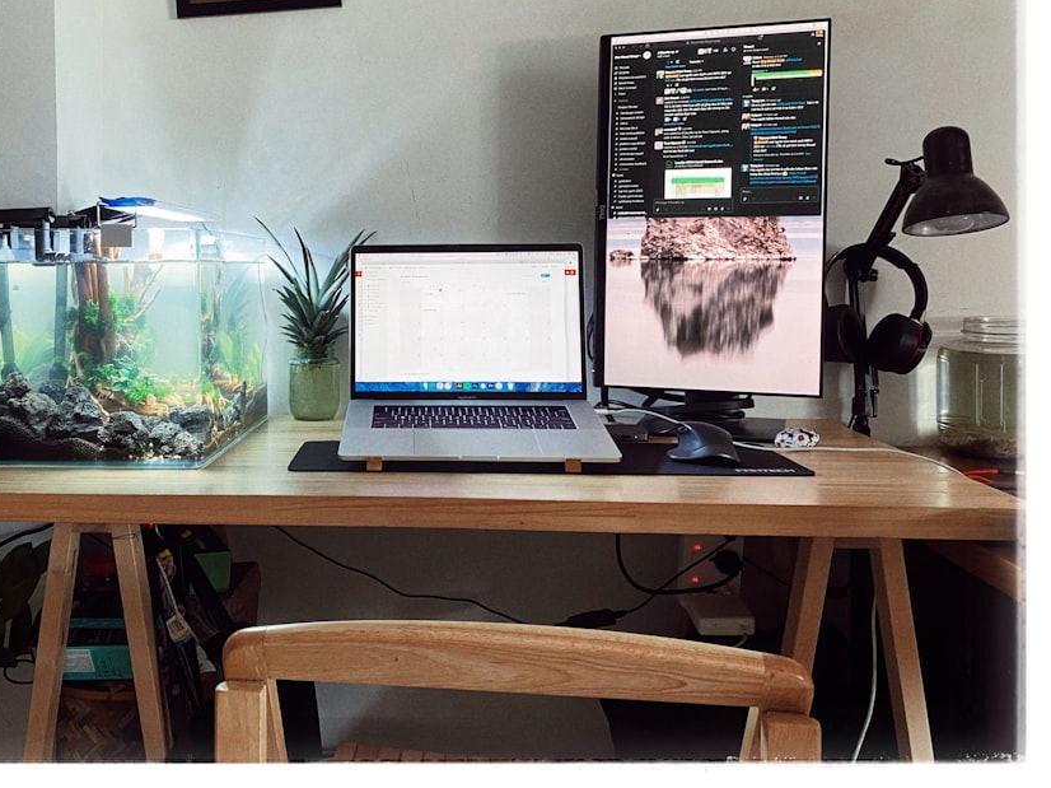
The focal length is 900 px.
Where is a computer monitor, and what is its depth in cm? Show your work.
Pixel: (713, 218)
Endpoints: (701, 416), (720, 27)
Size in pixels = √((720 − 701)² + (416 − 27)²) = 389 px
Physical size ≈ 58.1 cm
Depth = focal length × physical size / size in pixels = 900 × 58.1 / 389 = 134.4 cm
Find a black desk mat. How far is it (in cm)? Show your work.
Pixel: (626, 466)
Endpoints: (290, 462), (809, 470)
Size in pixels = √((809 − 290)² + (470 − 462)²) = 519 px
Physical size ≈ 67.9 cm
Depth = focal length × physical size / size in pixels = 900 × 67.9 / 519 = 117.7 cm
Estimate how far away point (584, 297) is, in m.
1.427
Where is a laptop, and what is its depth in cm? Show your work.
Pixel: (468, 357)
Endpoints: (351, 329), (585, 382)
Size in pixels = √((585 − 351)² + (382 − 329)²) = 240 px
Physical size ≈ 36.9 cm
Depth = focal length × physical size / size in pixels = 900 × 36.9 / 240 = 138.4 cm
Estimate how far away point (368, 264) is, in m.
1.414
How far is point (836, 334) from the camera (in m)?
1.351
